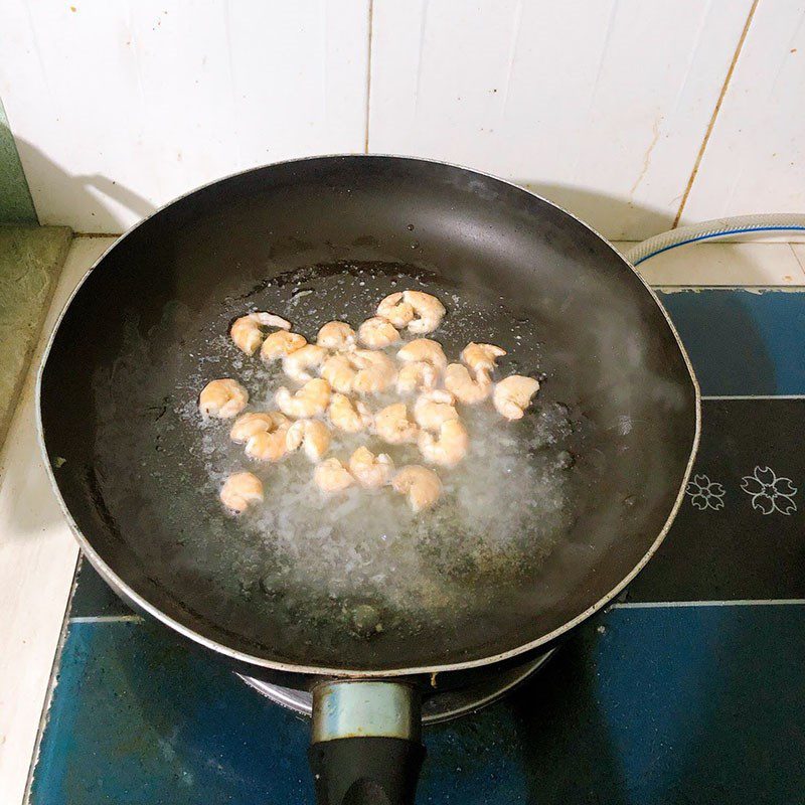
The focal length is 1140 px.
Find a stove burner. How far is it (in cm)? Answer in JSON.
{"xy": [434, 703], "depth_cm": 52.1}
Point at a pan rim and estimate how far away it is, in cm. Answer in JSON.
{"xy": [357, 671], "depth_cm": 44.3}
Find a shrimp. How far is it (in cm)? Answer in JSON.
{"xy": [253, 329], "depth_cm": 58.3}
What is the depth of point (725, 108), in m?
0.66
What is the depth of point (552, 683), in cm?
53.2
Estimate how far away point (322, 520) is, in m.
0.53
